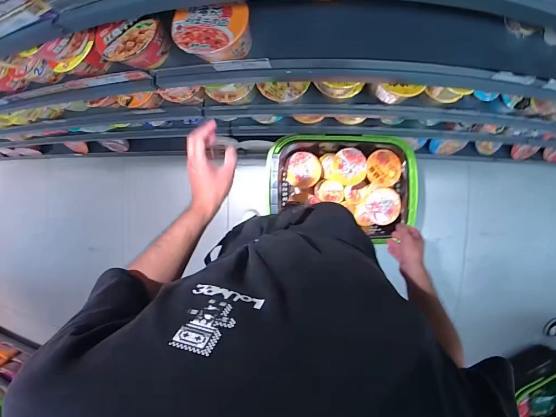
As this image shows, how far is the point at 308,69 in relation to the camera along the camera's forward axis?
575 millimetres

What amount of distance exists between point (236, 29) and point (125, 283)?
420mm

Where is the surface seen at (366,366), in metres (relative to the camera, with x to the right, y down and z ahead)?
(0.072, 0.124, 0.240)

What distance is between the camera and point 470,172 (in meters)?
1.481

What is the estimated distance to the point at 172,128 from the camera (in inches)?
48.61

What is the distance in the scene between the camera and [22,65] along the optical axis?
0.524m

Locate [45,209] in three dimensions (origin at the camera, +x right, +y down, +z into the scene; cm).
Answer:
(-145.1, 2.6, 176.2)

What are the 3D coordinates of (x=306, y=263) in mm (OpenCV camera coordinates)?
(34, 64, 389)

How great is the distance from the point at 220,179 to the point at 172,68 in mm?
260

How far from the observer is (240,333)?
0.845 ft

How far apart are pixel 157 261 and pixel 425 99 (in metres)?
0.740

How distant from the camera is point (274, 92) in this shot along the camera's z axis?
0.778m

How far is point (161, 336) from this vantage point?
24.8 centimetres

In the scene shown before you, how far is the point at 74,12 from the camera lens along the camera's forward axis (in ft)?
1.033

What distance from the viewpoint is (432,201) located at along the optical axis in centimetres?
155.2
